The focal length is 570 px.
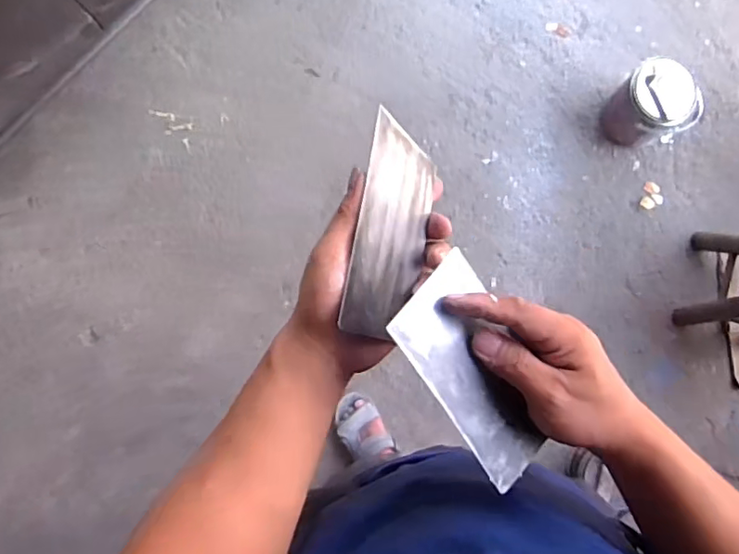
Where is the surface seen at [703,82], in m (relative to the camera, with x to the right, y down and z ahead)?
(0.898, -0.522, 1.507)

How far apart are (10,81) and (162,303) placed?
51.6 centimetres

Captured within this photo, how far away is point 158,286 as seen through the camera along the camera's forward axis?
1341 mm

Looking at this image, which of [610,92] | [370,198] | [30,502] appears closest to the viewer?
[370,198]

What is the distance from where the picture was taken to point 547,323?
0.326 m

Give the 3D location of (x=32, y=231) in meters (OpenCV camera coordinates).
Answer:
(-0.738, -0.096, 1.333)

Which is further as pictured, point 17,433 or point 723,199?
point 723,199

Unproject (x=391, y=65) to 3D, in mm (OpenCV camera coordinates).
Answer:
(57, -512, 1430)

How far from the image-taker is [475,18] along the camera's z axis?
56.92 inches

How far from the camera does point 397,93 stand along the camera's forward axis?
4.683 ft

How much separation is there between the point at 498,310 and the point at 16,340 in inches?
51.11

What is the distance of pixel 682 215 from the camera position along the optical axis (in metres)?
1.420

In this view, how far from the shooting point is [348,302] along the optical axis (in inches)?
13.51

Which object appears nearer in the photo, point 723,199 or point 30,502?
point 30,502

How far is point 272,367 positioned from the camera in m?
0.365

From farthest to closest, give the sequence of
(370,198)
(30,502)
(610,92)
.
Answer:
1. (610,92)
2. (30,502)
3. (370,198)

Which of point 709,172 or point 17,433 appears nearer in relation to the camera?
point 17,433

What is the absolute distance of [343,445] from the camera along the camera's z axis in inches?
50.37

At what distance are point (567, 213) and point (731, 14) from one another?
723 millimetres

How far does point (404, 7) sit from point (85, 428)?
1.232 m

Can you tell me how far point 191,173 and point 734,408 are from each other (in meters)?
1.470

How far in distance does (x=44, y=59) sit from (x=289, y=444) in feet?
3.208

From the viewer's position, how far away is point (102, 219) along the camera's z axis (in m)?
1.346
